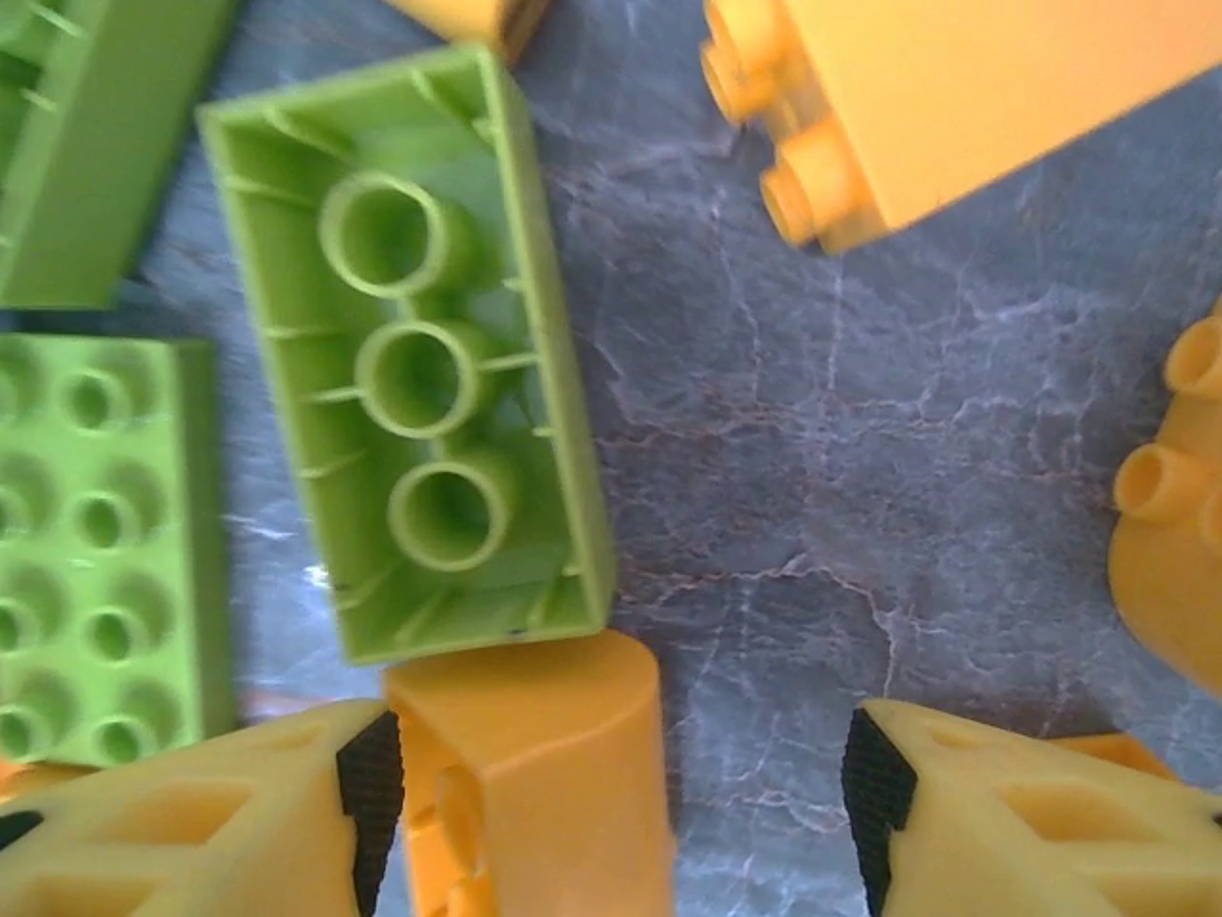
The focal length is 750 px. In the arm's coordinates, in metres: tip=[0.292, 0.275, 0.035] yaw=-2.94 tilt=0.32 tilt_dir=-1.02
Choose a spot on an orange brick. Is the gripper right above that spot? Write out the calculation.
Orange brick: at (537, 765)
Spot straight below the gripper: (621, 733)
Error right in the picture ≈ -0.009 m
Error up in the picture ≈ 0.002 m
Picture right, in the arm's axes = (cos(yaw), sin(yaw)) = (cos(-2.94), sin(-2.94)) = (-0.980, -0.200)
Picture up, in the arm's axes = (-sin(yaw), cos(yaw)) = (0.200, -0.980)
Move = error right · picture right + error up · picture up = -0.009 · (-0.980, -0.200) + 0.002 · (0.200, -0.980) = (0.009, 0.000) m
New position = tip + move = (0.292, 0.275) + (0.009, 0.000) = (0.301, 0.275) m
Distance to move = √(0.009² + 0.000²) = 0.009 m
Lined up (within 0.02 m)? 0.009 < 0.02, so yes
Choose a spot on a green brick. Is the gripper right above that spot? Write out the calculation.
Green brick: at (411, 363)
Spot straight below the gripper: (621, 733)
Error right in the picture ≈ -0.026 m
Error up in the picture ≈ 0.046 m
Picture right, in the arm's axes = (cos(yaw), sin(yaw)) = (cos(-2.94), sin(-2.94)) = (-0.980, -0.200)
Picture up, in the arm's axes = (-sin(yaw), cos(yaw)) = (0.200, -0.980)
Move = error right · picture right + error up · picture up = -0.026 · (-0.980, -0.200) + 0.046 · (0.200, -0.980) = (0.035, -0.040) m
New position = tip + move = (0.292, 0.275) + (0.035, -0.040) = (0.327, 0.235) m
Distance to move = √(0.035² + (-0.040)²) = 0.053 m
Lined up (within 0.02 m)? 0.053 ≥ 0.02, so no
